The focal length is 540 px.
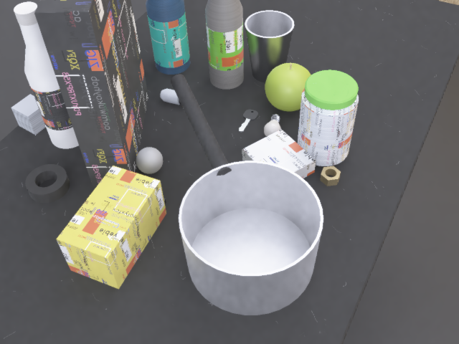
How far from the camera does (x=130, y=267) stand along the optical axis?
696 mm

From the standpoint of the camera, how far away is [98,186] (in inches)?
27.67

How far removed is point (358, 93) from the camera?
922 mm

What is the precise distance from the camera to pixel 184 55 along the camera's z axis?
0.956m

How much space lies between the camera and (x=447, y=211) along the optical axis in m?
1.502

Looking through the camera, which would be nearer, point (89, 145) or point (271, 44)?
point (89, 145)

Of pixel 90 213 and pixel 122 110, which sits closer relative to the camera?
pixel 90 213

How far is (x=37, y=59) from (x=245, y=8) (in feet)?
1.670

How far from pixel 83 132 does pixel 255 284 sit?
1.010 ft

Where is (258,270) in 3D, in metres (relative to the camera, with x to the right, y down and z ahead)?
(0.037, 0.126, 0.690)

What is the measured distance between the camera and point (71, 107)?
68.2 centimetres

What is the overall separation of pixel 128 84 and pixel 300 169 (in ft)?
0.906

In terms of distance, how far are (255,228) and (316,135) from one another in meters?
0.158

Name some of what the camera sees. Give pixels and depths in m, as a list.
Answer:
- cup (268,46): 0.880 m
- box (113,226): 0.659 m

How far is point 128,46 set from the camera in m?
0.778

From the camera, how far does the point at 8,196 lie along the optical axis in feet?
2.594

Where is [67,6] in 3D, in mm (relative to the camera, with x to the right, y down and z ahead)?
(-177, -181, 588)
